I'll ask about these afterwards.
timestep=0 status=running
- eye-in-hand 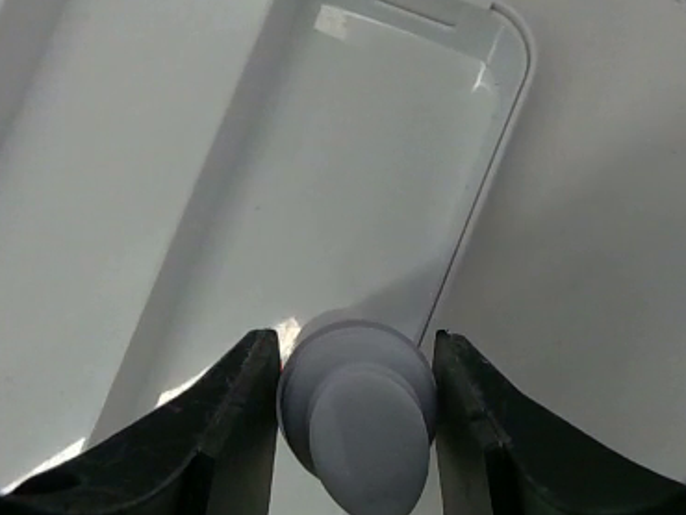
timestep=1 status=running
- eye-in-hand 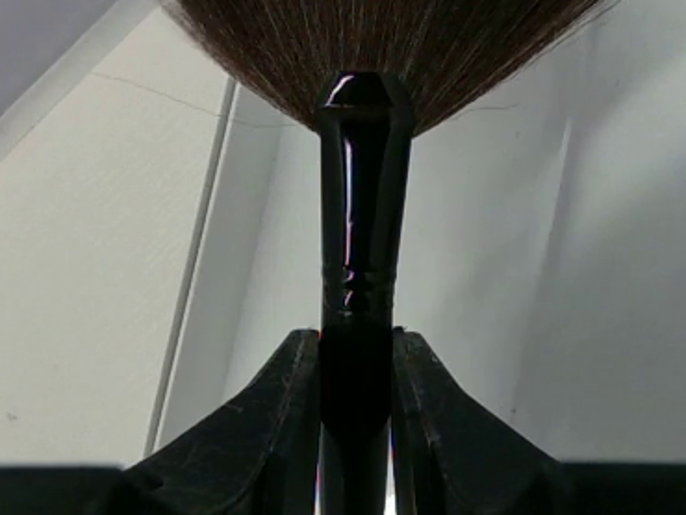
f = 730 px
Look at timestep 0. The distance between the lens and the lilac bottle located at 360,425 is 0.12 m.
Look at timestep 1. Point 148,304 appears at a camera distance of 0.27 m.
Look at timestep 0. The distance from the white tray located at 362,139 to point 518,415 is 0.17 m.
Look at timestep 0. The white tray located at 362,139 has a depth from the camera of 0.25 m.
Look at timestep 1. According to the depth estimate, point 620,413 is 0.22 m from the camera.
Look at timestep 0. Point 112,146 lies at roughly 0.25 m from the camera.
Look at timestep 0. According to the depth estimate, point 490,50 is 0.24 m from the camera.
